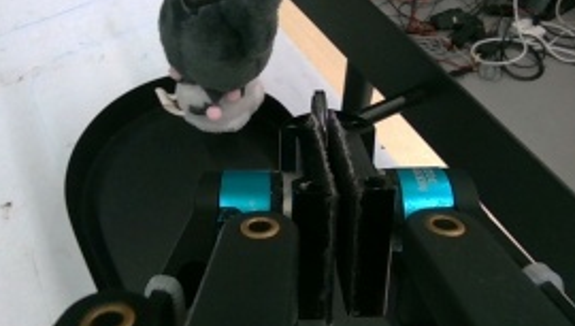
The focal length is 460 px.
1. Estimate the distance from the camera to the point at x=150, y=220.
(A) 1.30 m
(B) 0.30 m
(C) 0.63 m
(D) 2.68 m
B
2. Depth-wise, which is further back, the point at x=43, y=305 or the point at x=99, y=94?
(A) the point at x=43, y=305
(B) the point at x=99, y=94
B
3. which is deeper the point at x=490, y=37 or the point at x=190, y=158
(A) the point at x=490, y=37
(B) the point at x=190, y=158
A
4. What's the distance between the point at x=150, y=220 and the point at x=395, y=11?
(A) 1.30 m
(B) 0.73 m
A
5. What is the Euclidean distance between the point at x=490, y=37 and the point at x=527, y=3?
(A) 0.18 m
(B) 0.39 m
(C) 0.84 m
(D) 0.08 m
A
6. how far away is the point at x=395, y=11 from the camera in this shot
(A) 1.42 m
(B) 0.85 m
A
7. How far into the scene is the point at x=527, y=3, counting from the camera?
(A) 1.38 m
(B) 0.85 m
A
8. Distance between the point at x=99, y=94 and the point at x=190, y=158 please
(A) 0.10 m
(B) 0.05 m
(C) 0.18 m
A
